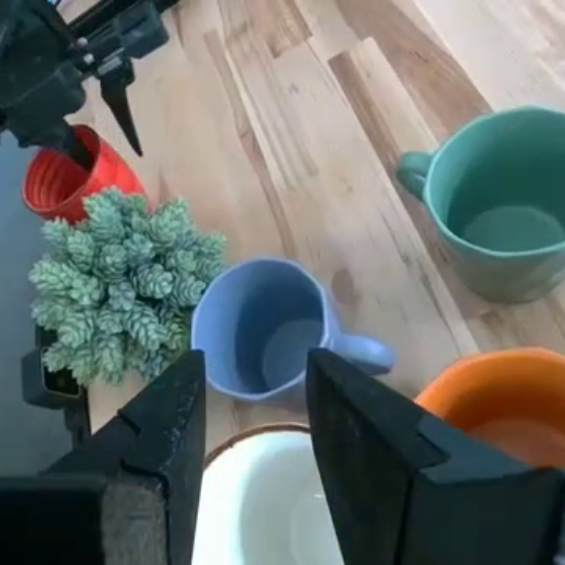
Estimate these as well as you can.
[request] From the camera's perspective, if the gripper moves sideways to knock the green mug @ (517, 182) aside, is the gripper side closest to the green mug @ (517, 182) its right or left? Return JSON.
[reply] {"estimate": "right"}
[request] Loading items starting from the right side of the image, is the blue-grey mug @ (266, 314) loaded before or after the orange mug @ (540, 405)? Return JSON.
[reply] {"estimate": "after"}
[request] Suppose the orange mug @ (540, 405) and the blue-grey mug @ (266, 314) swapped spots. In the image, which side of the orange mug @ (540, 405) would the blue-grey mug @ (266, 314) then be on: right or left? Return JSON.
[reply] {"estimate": "right"}
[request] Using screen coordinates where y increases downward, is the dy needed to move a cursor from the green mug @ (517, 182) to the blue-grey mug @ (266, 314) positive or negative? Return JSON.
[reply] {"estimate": "positive"}
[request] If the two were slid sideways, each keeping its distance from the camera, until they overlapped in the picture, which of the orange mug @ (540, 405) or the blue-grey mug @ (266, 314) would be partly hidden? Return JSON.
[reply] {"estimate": "the blue-grey mug"}
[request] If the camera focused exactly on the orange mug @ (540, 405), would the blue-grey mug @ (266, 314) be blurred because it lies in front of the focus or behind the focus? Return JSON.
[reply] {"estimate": "behind the focus"}
